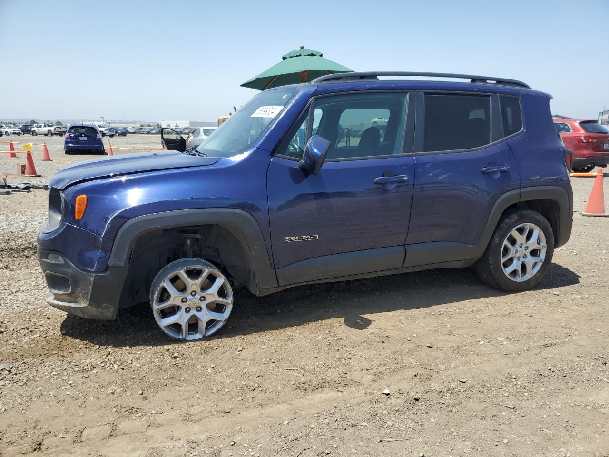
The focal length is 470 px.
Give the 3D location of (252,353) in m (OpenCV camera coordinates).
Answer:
(-0.37, 0.90, 3.41)

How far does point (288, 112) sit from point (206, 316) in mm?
1710

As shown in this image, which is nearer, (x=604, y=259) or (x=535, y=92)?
(x=535, y=92)

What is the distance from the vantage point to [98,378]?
309cm

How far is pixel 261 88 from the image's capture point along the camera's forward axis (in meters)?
12.7

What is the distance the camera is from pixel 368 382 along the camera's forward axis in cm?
305

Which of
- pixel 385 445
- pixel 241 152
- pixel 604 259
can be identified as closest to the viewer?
pixel 385 445

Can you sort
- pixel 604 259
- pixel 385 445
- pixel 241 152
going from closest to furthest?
pixel 385 445 → pixel 241 152 → pixel 604 259

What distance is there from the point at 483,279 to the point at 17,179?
41.3 ft

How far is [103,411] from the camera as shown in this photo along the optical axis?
9.05 ft

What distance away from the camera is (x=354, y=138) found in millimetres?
3959

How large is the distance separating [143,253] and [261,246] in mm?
909

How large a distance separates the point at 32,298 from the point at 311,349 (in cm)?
273

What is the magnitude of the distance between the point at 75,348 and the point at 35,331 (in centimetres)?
54

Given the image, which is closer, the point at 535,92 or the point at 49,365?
the point at 49,365

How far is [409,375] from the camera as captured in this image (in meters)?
3.13

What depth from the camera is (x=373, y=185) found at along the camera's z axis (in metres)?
3.86

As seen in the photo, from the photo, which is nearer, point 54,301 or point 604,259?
point 54,301

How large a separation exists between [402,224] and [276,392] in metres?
1.79

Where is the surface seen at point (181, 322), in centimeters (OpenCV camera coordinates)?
(-92, 70, 353)

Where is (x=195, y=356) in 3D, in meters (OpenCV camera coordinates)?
(-0.77, 0.91, 3.37)

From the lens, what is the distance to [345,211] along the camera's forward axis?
12.4 feet

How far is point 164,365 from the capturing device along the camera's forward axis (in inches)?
128
